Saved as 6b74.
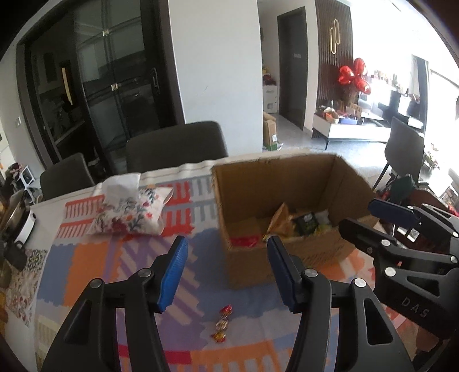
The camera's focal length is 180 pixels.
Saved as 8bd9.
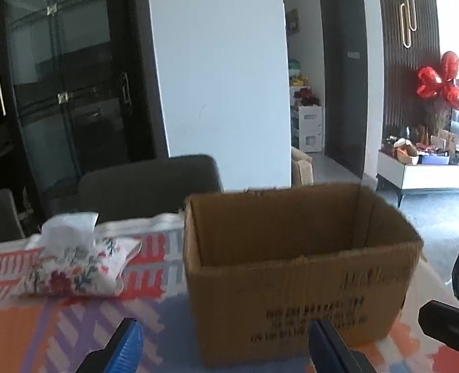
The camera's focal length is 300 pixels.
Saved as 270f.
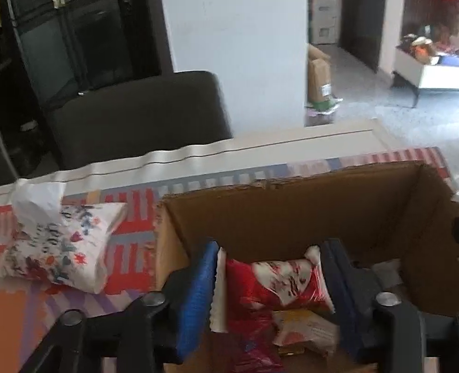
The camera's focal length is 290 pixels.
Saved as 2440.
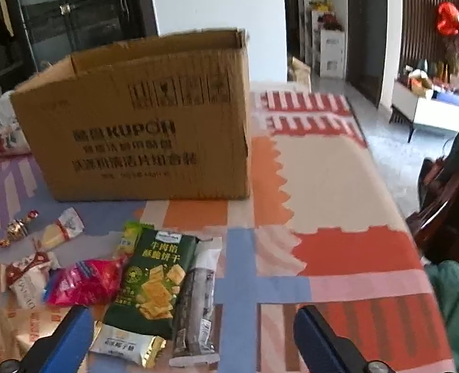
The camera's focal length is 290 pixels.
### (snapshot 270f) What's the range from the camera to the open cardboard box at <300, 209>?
Roughly 23.2 centimetres.

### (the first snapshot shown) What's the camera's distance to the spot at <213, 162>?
Roughly 55.9 centimetres.

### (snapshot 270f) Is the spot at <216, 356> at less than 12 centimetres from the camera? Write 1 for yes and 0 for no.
0

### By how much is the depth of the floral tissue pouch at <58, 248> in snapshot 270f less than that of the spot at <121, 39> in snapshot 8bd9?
92.0 centimetres.

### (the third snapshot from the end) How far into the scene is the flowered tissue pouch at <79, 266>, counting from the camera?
Roughly 40.4 centimetres.

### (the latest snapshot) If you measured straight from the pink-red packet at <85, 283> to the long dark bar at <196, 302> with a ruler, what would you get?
Roughly 8.8 centimetres.

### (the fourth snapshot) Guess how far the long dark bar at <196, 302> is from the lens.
Roughly 18.3 centimetres.

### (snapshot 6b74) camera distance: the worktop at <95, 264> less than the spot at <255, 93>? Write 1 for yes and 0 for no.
1

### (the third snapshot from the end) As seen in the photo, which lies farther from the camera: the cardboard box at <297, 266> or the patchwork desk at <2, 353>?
The patchwork desk.

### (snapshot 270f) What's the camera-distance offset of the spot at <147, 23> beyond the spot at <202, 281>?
Roughly 96.0 centimetres.

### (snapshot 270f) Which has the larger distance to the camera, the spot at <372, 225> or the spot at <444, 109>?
The spot at <444, 109>.

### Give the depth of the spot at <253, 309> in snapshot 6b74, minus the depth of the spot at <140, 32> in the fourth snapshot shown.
-101.7 centimetres.

